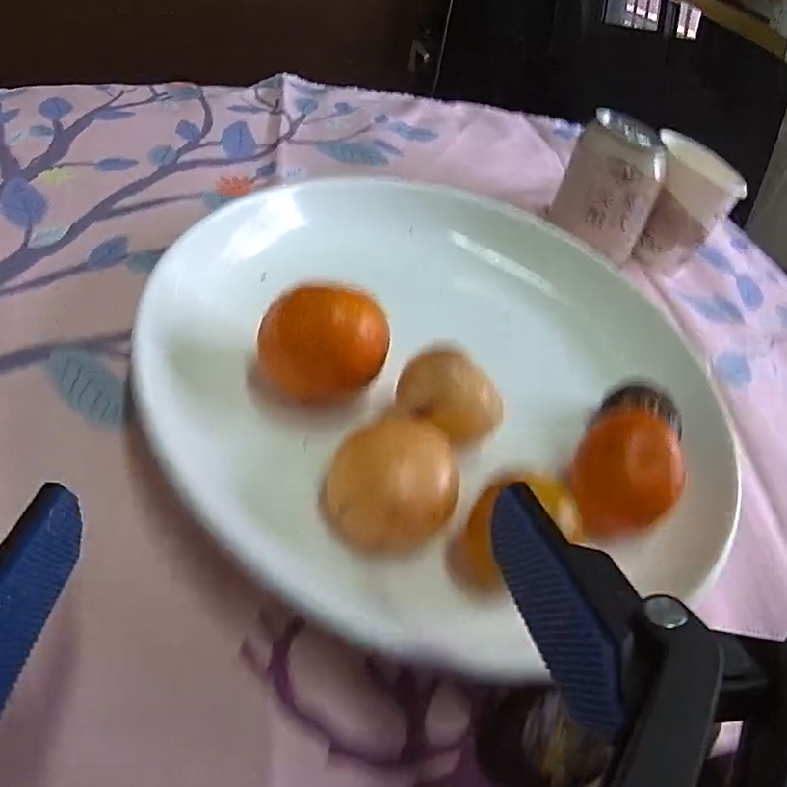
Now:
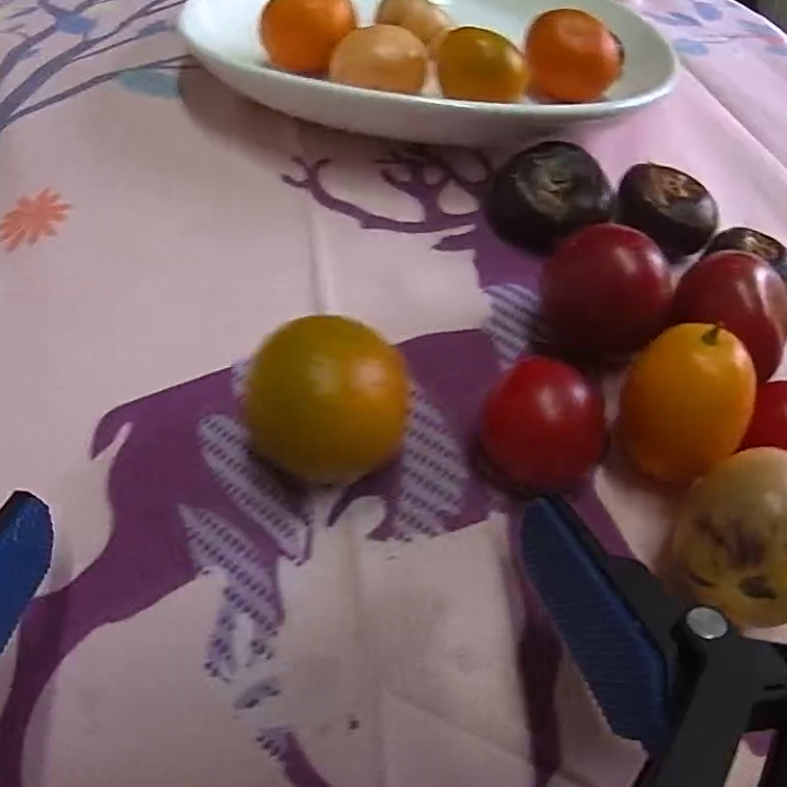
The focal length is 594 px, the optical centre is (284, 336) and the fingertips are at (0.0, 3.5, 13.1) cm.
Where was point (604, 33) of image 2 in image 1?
[671, 437]
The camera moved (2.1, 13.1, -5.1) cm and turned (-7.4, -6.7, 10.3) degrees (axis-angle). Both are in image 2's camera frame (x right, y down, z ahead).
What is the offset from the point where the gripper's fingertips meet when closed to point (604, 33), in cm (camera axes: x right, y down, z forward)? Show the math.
Match in image 1: (671, 437)
Lens distortion: too large to triangulate
Depth by eye ≈ 21.4 cm
Right of the camera ≈ 14.5 cm
Down from the camera ≈ -13.7 cm
Offset = (right, down, depth) - fingertips = (14.5, -13.7, 21.4) - (0.0, 3.5, 13.1) = (14.5, -17.2, 8.3) cm
Between the fingers? no
